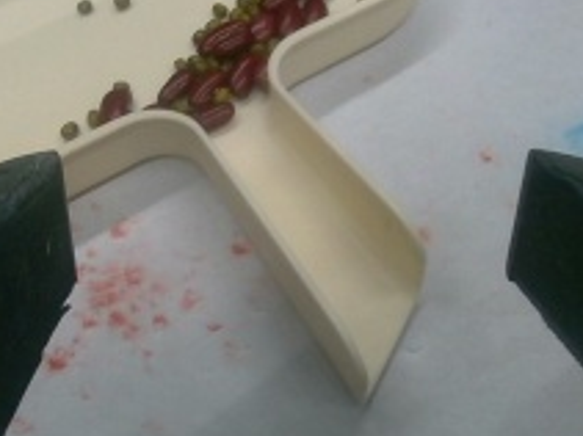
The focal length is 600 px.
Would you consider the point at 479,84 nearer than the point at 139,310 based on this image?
No

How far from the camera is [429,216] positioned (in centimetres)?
15.3

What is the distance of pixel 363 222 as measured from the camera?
0.151 m

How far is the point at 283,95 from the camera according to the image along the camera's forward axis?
5.98 inches

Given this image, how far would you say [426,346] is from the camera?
13.6cm

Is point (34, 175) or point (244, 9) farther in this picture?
point (244, 9)

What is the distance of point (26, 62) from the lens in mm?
188

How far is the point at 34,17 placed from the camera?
0.652 feet

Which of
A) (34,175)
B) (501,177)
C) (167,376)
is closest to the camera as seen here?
(34,175)

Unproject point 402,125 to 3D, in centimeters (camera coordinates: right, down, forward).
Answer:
(3.0, -2.6, 16.9)

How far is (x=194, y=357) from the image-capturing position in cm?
13.7

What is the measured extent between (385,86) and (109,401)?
0.113m

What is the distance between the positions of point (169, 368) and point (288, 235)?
0.043 m

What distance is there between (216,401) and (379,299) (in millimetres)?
44

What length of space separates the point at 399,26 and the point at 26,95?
4.60 inches

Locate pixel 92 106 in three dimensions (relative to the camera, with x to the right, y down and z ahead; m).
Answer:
(-0.060, -0.034, 0.178)

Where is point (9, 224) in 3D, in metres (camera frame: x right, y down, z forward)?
(-0.038, 0.001, 0.079)

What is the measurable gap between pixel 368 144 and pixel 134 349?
0.082 m

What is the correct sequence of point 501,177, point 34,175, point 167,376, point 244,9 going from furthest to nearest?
1. point 244,9
2. point 501,177
3. point 167,376
4. point 34,175

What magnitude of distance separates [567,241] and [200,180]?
97 mm

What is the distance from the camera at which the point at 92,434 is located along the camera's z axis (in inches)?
5.07

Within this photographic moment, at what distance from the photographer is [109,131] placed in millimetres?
149

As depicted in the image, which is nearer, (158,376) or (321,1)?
(158,376)
